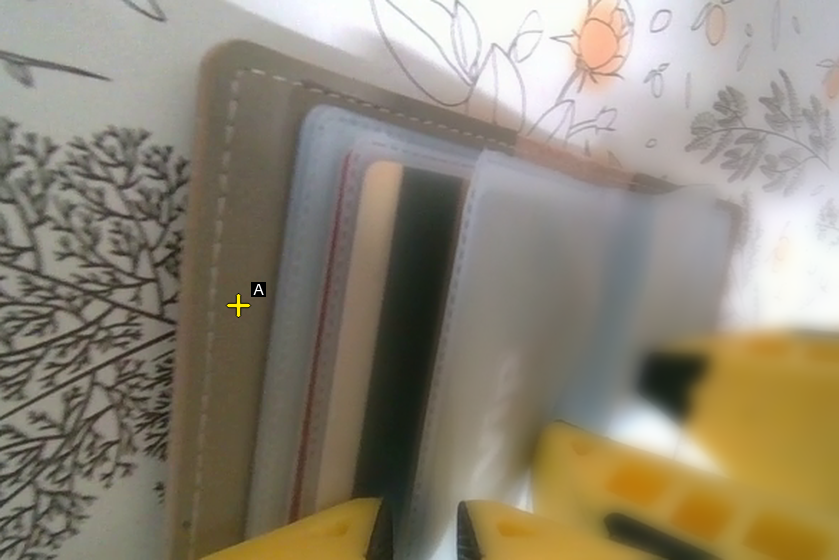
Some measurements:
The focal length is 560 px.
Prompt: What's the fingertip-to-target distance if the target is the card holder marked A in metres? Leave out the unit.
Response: 0.048

